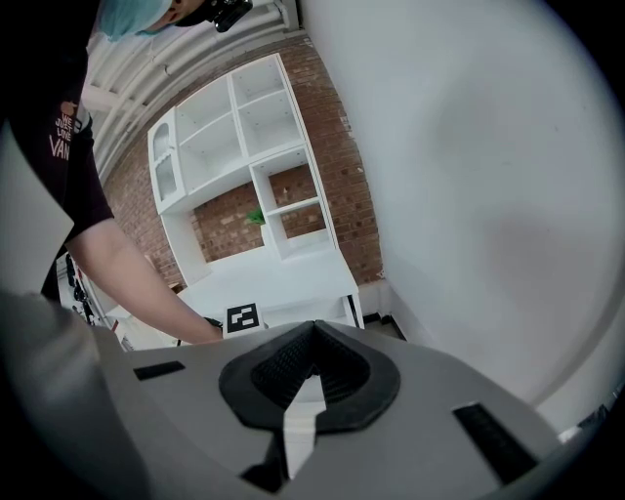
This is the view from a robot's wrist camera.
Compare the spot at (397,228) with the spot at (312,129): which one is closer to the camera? the spot at (397,228)
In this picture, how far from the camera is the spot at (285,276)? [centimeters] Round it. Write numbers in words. fifty-six centimetres
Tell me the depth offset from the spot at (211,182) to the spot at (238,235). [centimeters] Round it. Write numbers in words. thirty-nine centimetres
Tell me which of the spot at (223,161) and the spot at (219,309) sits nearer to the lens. the spot at (219,309)
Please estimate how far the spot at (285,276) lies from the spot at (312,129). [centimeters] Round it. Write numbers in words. ninety-four centimetres
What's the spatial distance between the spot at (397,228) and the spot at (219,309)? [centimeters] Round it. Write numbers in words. eighty-six centimetres
